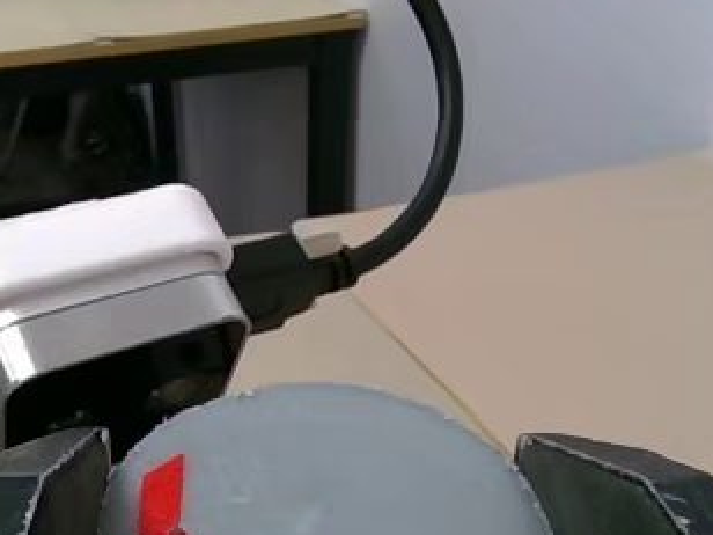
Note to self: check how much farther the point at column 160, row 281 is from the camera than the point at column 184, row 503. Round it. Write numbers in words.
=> five centimetres
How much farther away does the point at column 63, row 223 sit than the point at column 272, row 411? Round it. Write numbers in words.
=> four centimetres
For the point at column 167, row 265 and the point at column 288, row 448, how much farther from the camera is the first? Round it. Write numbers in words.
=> four centimetres
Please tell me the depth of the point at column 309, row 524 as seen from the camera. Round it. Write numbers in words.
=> nine centimetres
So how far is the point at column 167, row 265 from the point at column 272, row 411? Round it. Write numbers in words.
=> five centimetres
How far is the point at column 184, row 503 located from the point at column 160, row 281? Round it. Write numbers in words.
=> six centimetres
